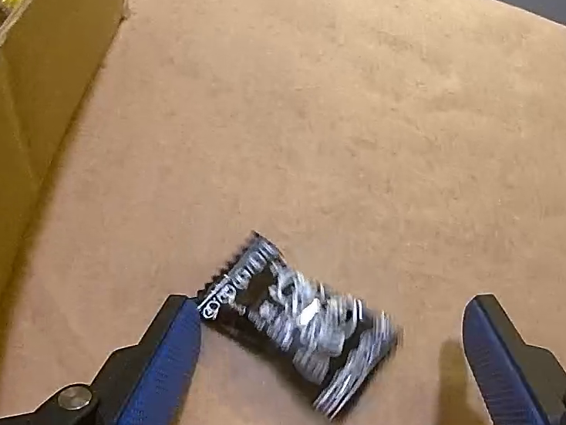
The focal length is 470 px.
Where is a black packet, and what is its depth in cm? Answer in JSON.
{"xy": [321, 335], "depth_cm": 11.5}
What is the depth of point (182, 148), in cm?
14.5
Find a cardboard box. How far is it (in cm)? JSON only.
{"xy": [4, 116], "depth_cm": 8.7}
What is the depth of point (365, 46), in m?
0.196
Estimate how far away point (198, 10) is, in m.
0.186
